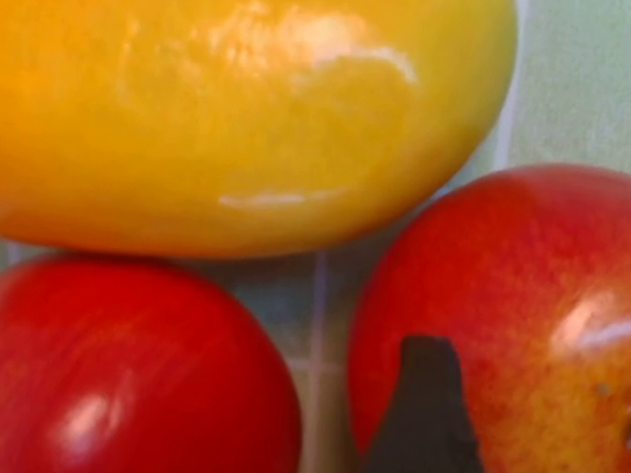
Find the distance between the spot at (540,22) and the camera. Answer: Its depth is about 0.174 meters.
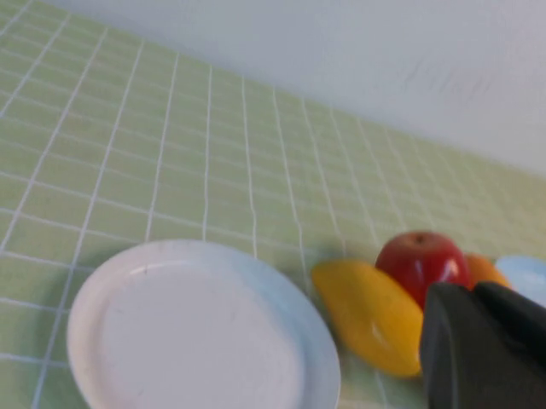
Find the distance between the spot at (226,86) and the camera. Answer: Its depth is about 0.707 meters.
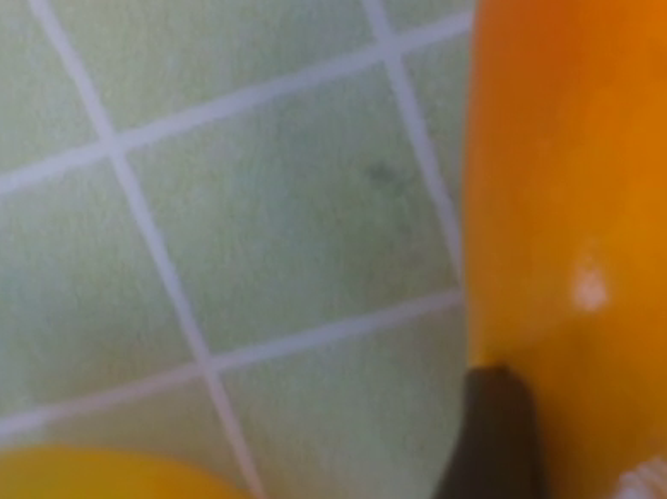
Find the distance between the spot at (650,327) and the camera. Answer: Its depth is about 0.098 meters.
